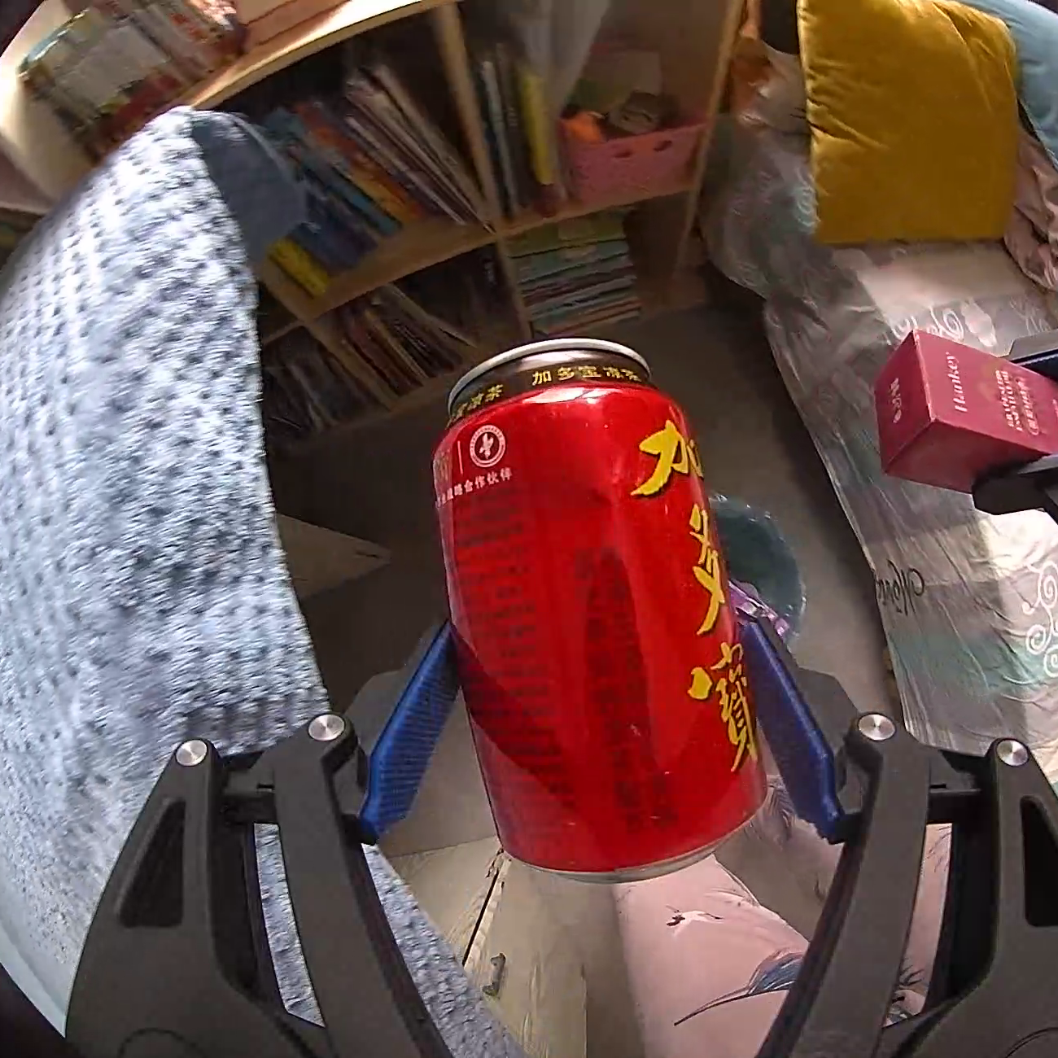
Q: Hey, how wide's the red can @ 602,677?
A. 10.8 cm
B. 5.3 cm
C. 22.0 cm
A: B
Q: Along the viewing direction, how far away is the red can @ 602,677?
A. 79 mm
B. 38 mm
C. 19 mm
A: A
